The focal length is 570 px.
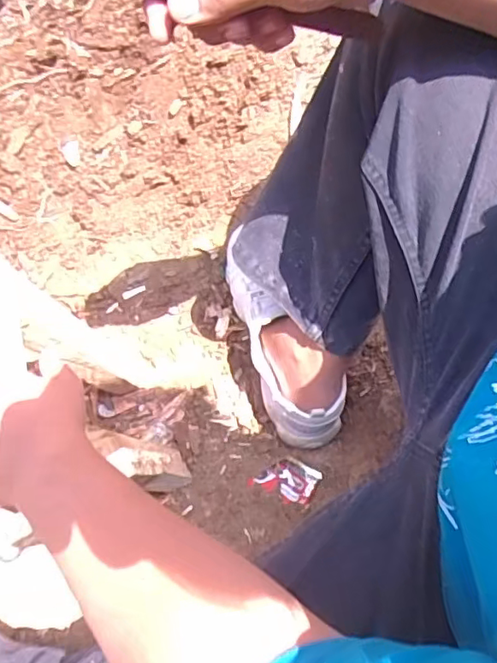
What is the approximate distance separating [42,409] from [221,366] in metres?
0.342

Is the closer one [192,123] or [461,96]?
[461,96]

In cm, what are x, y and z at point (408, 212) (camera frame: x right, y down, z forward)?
(11.8, -8.8, 40.9)

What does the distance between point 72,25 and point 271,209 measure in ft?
1.786

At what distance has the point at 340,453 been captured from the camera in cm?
66.5

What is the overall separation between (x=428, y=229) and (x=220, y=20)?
0.676 ft

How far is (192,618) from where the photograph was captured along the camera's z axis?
260 mm

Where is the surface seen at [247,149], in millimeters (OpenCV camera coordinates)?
(-1, -239, 727)

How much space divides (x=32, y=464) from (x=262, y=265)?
0.291 metres

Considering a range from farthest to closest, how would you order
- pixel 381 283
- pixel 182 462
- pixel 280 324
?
pixel 182 462 > pixel 280 324 > pixel 381 283

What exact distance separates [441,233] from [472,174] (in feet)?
0.151

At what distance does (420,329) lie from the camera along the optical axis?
1.446ft

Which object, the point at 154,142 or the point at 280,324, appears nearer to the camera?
the point at 280,324

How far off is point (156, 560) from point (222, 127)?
0.602m

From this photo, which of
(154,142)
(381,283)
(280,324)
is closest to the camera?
(381,283)

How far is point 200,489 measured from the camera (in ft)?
2.270

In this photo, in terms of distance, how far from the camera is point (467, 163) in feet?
1.239

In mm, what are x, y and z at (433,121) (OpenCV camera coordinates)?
(127, -145, 378)

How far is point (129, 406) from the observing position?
0.739 meters

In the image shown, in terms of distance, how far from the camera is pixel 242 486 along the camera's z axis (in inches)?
26.84

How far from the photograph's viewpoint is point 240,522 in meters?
0.657

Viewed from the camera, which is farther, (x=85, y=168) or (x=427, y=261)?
(x=85, y=168)

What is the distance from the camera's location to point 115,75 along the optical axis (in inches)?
33.20
